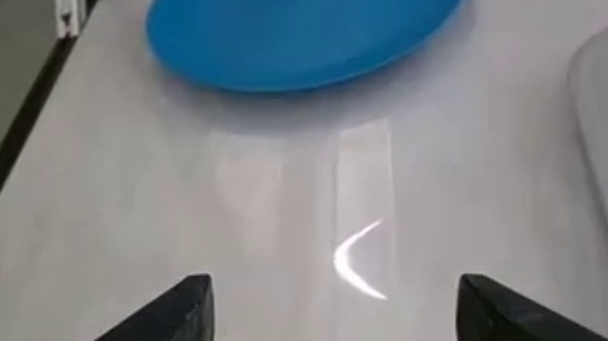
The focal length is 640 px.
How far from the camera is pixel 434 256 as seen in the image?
0.33m

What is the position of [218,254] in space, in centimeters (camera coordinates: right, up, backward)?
(-4.7, -4.7, -35.5)

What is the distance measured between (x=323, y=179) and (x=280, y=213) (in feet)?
0.11

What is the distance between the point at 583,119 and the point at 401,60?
0.13 metres

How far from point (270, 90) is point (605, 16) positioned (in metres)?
0.23

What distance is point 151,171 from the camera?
0.41 m

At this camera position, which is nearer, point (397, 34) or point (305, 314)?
point (305, 314)

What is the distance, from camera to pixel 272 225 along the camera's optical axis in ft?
1.19

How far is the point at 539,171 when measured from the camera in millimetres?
357

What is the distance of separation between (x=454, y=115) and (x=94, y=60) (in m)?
0.29

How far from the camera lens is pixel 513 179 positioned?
0.36 metres

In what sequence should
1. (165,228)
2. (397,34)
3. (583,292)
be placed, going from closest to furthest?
(583,292), (165,228), (397,34)

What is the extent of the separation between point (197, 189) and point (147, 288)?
0.07 metres

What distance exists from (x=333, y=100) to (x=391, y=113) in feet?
0.14

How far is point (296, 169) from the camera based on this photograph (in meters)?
0.39

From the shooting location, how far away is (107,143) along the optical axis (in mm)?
442

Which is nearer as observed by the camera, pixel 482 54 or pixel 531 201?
pixel 531 201

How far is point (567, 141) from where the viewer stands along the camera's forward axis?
0.37 metres

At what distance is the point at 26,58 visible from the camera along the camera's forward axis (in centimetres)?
55.1

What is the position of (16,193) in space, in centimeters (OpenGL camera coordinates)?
(-19.0, -1.5, -42.3)

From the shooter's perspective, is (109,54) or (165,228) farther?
(109,54)

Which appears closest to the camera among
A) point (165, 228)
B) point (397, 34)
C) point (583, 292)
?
point (583, 292)

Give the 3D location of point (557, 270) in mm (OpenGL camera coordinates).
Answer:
(122, -48, -311)
